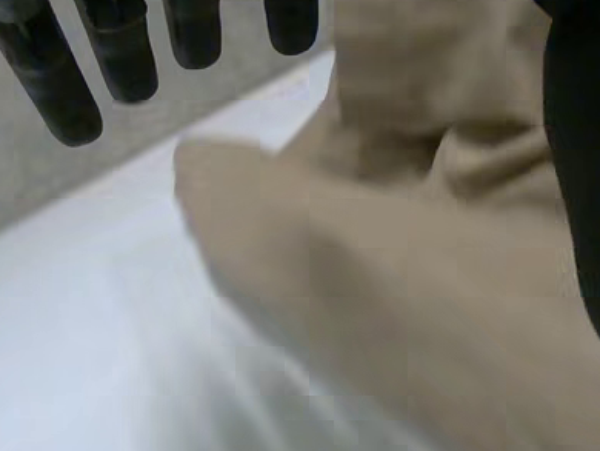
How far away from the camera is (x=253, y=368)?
28.5 centimetres

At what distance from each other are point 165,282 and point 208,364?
0.109 metres

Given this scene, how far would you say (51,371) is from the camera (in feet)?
1.161

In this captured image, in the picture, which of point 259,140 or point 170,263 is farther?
point 259,140

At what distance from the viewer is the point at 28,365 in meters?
0.373

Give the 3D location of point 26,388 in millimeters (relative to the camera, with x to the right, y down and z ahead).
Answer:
(-161, 96, 349)

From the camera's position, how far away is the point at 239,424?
0.257 metres

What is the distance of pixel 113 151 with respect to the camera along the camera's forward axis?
69.8 centimetres

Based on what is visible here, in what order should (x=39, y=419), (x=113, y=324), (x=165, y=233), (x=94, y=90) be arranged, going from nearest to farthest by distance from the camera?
(x=39, y=419) → (x=113, y=324) → (x=165, y=233) → (x=94, y=90)

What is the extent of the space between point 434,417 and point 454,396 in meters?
0.011

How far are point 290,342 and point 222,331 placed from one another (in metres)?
0.048

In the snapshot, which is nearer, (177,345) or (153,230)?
(177,345)

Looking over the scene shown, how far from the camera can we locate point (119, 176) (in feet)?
2.191

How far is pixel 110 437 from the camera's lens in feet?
0.919

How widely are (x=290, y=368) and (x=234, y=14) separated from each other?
0.539 meters

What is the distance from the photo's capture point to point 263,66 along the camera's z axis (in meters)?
0.745

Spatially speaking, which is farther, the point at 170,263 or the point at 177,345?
the point at 170,263

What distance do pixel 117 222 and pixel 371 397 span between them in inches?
14.04

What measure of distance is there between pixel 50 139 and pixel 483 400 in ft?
1.928

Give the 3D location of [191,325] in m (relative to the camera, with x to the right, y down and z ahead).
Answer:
(-0.061, 0.057, 0.339)

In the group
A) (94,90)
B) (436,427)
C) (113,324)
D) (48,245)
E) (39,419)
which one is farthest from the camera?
(94,90)

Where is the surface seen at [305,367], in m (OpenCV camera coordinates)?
(0.002, 0.065, 0.273)

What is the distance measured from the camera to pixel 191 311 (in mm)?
351
